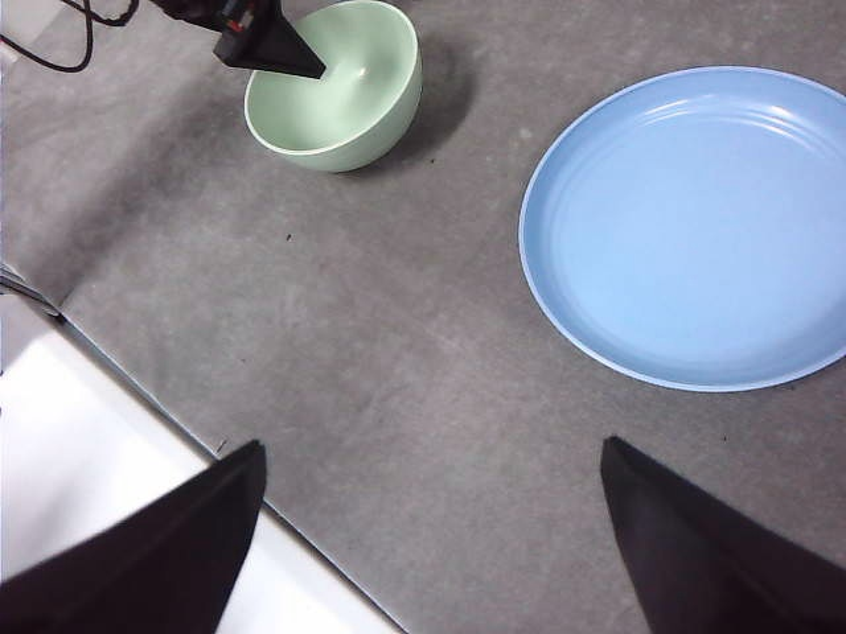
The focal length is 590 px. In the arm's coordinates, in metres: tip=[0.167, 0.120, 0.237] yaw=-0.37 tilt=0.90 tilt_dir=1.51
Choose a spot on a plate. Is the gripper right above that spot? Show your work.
Plate: at (682, 217)
Where the gripper would land: (583, 554)
Gap right in the picture ≈ 0.079 m
Gap up in the picture ≈ 0.183 m
Picture right, in the arm's axes = (cos(yaw), sin(yaw)) = (cos(-0.37), sin(-0.37)) = (0.932, -0.362)
Picture up, in the arm's axes = (-sin(yaw), cos(yaw)) = (0.362, 0.932)
Move = gap right × picture right + gap up × picture up = 0.079 × (0.932, -0.362) + 0.183 × (0.362, 0.932) = (0.140, 0.142) m
Goal = tip + move = (0.167, 0.120) + (0.140, 0.142) = (0.307, 0.262) m
Distance to move = √(0.140² + 0.142²) = 0.199 m
Lined up (within 0.02 m)? 0.199 ≥ 0.02, so no
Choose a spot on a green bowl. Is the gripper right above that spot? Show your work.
Green bowl: at (336, 122)
Where the gripper would land: (583, 554)
Gap right in the picture ≈ -0.153 m
Gap up in the picture ≈ 0.320 m
Picture right, in the arm's axes = (cos(yaw), sin(yaw)) = (cos(-0.37), sin(-0.37)) = (0.932, -0.362)
Picture up, in the arm's axes = (-sin(yaw), cos(yaw)) = (0.362, 0.932)
Move = gap right × picture right + gap up × picture up = -0.153 × (0.932, -0.362) + 0.320 × (0.362, 0.932) = (-0.027, 0.354) m
Goal = tip + move = (0.167, 0.120) + (-0.027, 0.354) = (0.140, 0.474) m
Distance to move = √((-0.027)² + 0.354²) = 0.355 m
Lined up (within 0.02 m)? 0.355 ≥ 0.02, so no
